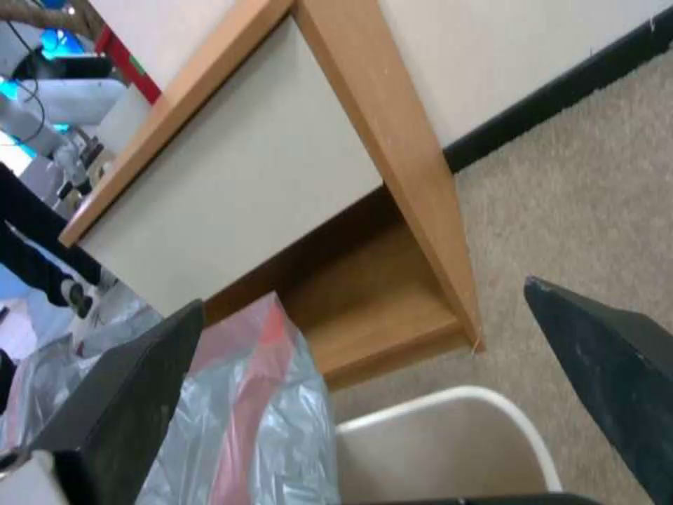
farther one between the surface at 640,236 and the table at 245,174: the surface at 640,236
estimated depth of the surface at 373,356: 54.4 cm
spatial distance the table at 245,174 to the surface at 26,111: 151.7 cm
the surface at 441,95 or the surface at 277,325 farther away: the surface at 441,95
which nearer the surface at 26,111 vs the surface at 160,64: the surface at 160,64
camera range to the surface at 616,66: 59.1 cm
